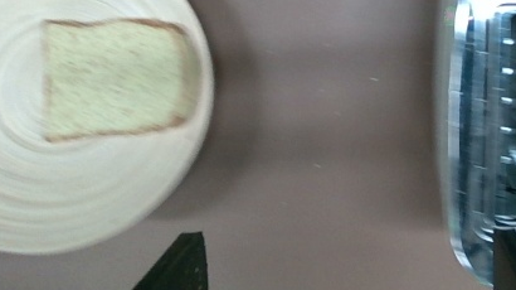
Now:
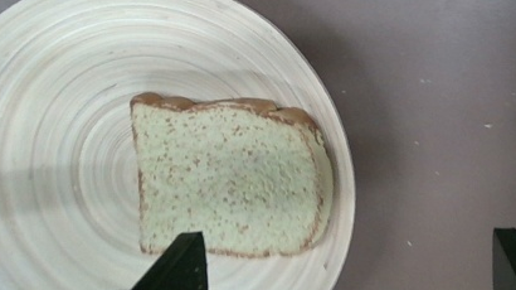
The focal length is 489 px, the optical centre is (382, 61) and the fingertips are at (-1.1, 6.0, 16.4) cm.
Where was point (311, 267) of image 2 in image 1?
[177, 139]
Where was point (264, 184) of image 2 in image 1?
[145, 75]
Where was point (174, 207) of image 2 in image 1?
[73, 101]
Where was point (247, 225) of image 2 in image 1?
[131, 108]
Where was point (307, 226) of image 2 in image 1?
[175, 102]
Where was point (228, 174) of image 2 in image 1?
[117, 71]
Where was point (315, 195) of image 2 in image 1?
[182, 78]
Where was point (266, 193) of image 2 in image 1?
[146, 82]
